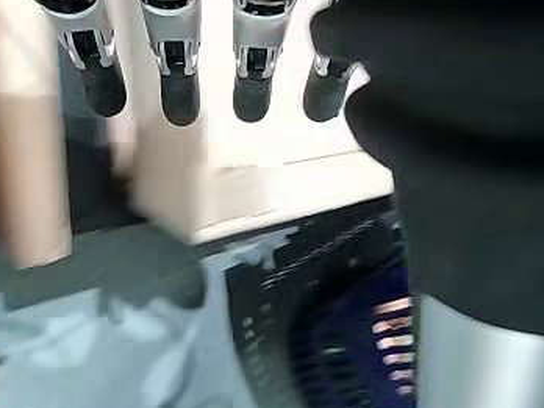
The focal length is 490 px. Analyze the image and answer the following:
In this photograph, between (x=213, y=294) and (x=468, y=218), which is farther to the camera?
(x=213, y=294)

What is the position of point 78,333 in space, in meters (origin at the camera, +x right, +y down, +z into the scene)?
(-0.241, 0.163, 0.585)

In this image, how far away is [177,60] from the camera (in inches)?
5.55

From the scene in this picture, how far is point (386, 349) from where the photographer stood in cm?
51.4

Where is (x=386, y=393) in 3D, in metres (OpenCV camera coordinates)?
(0.119, 0.200, 0.526)

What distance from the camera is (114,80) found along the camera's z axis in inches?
5.37

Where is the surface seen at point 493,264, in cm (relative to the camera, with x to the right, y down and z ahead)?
(2.8, 0.8, 6.5)

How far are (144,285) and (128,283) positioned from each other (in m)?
0.022

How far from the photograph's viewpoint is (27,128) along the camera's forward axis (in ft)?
0.525

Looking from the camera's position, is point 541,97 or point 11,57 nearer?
point 541,97

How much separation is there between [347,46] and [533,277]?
1.44 inches

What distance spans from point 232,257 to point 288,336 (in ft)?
0.487

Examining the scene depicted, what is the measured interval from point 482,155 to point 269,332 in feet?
2.301

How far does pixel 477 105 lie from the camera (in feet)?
0.182

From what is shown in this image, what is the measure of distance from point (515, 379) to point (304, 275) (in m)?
0.728

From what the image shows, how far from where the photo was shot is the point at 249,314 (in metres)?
0.721

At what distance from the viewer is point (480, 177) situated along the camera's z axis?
5.8 centimetres

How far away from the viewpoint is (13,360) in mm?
535

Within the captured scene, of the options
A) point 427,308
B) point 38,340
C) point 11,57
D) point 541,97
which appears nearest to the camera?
point 541,97

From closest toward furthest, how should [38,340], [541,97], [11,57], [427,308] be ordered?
[541,97] < [427,308] < [11,57] < [38,340]

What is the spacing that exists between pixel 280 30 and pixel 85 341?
552 mm

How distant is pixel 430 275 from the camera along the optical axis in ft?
0.241

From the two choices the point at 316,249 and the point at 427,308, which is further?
the point at 316,249
